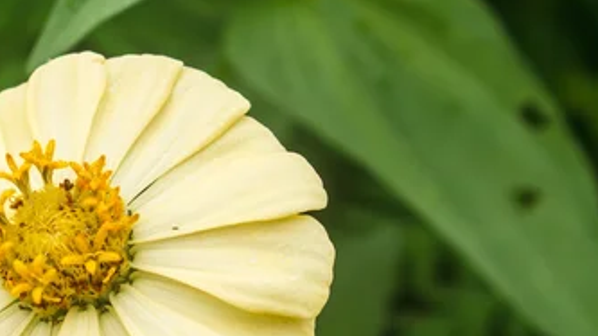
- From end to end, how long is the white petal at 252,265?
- 0.024 m.
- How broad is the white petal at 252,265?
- 0.010 m.
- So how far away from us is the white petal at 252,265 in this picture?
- 0.220 m.
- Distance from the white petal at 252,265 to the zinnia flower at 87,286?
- 0.022 m.
